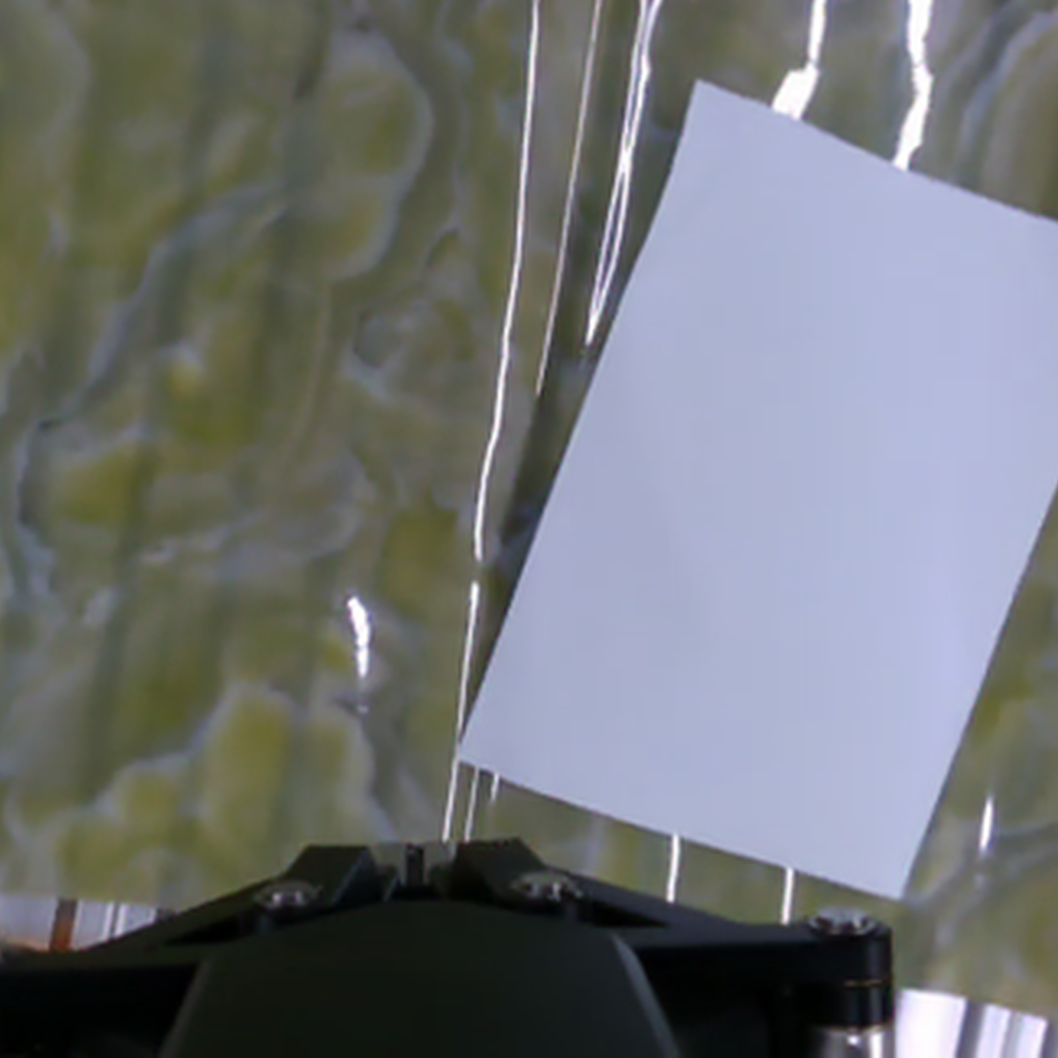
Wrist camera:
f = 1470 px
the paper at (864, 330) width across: 20.7 cm
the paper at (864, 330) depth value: 62.7 cm
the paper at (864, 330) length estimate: 29.7 cm
